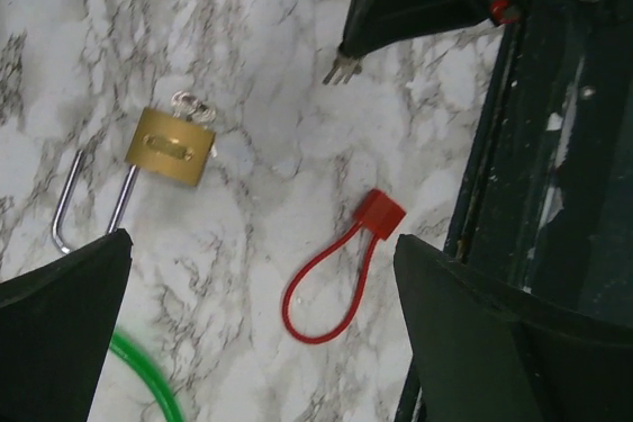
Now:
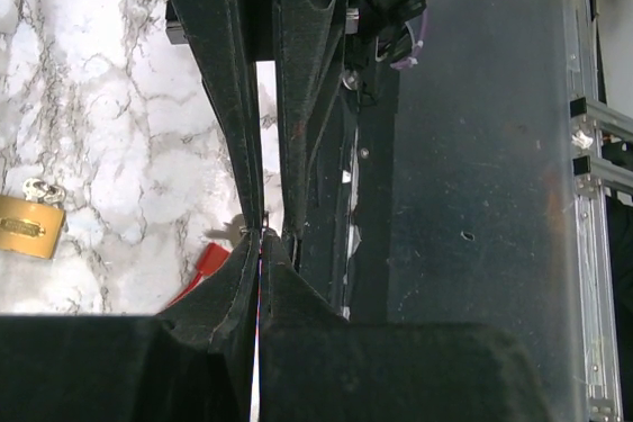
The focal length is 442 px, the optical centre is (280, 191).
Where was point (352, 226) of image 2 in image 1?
[552, 188]
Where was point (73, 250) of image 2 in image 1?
[219, 179]
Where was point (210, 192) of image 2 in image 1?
[380, 127]
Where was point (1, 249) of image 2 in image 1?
[147, 169]
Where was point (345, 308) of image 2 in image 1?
[526, 288]
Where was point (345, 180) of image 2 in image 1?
[553, 127]
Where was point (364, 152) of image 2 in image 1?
[587, 91]
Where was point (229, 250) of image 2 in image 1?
[394, 199]
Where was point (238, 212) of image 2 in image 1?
[411, 154]
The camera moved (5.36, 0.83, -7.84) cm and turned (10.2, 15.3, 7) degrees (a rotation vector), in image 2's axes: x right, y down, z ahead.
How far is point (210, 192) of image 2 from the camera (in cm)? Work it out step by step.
In image 1: (380, 127)
Lens distortion: small
Corrected for the turn = (380, 127) rotated by (-10.2, -15.3, -7) degrees = (256, 203)
Disparity in x = 256 − 210 = 46 px
Pixels from centre = 256 − 280 = -24 px
Depth = (focal length × move right − pixels from centre × move ahead) / disparity = (442 × 5.36 − (-24) × (-7.84)) / 46 = (2369.12 − 188.16) / 46 = 2180.96 / 46 = 47.4 cm
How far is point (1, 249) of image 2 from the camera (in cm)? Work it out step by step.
In image 1: (147, 169)
Lens distortion: small
Corrected for the turn = (147, 169) rotated by (-10.2, -15.3, -7) degrees = (4, 277)
Disparity in y = 277 − 249 = 28 px
Pixels from centre = 277 − 191 = 86 px
Depth = (focal length × move down − pixels from centre × move ahead) / disparity = (442 × 0.83 − 86 × (-7.84)) / 28 = (366.86 − (-674.24)) / 28 = 1041.1 / 28 = 37.2 cm
